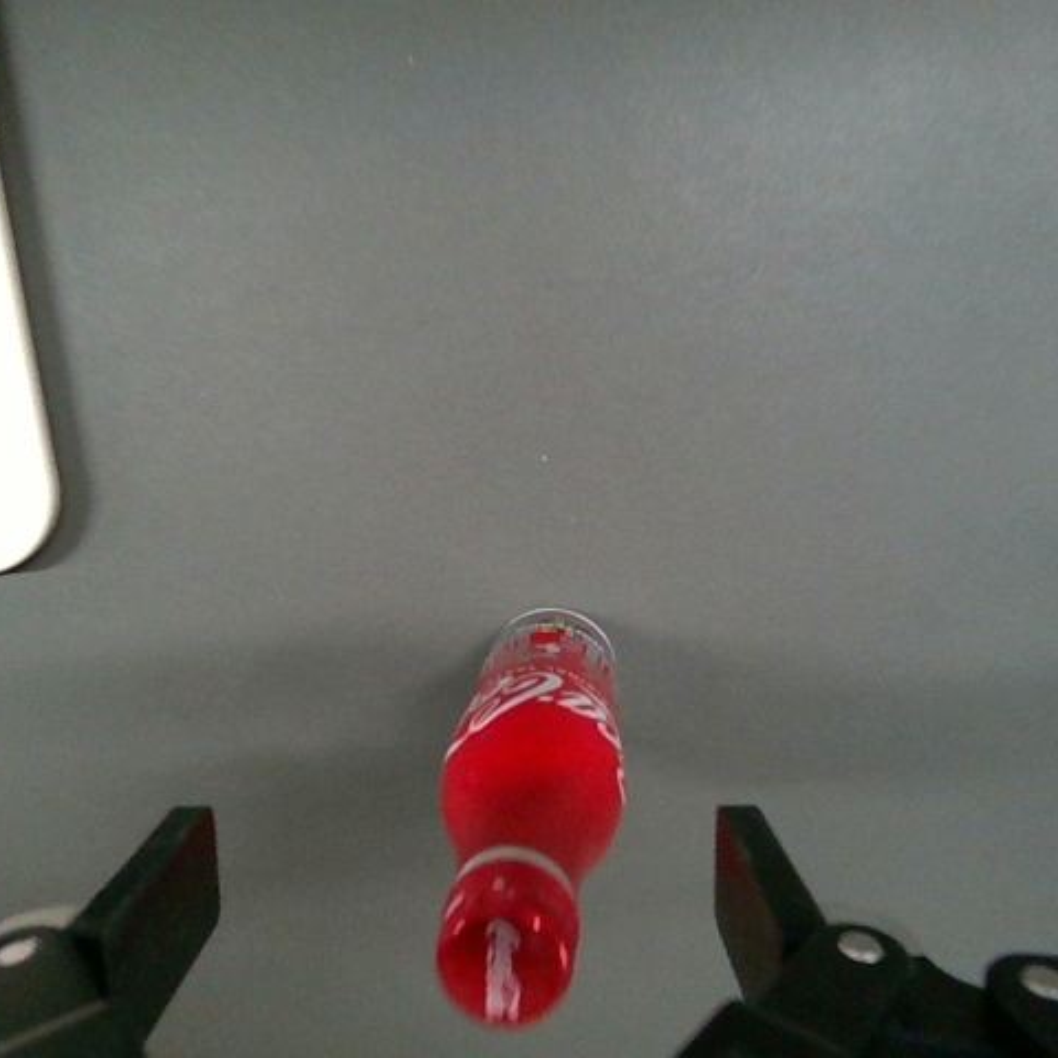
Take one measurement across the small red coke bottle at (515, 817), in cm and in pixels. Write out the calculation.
Real size ≈ 4.2 cm
Edge pixels: (443, 815), (617, 820)
Apparent size = √((617 - 443)² + (820 - 815)²) = 174 px
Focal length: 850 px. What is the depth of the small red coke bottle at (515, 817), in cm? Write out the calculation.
Depth = focal length × real size / apparent size = 850 × 4.2 / 174 = 20.5 cm
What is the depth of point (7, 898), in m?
0.362
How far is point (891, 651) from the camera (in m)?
0.322
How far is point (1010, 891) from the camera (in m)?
0.332
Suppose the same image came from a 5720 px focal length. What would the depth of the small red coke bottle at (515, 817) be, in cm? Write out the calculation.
Depth = focal length × real size / apparent size = 5720 × 4.2 / 174 = 138.1 cm
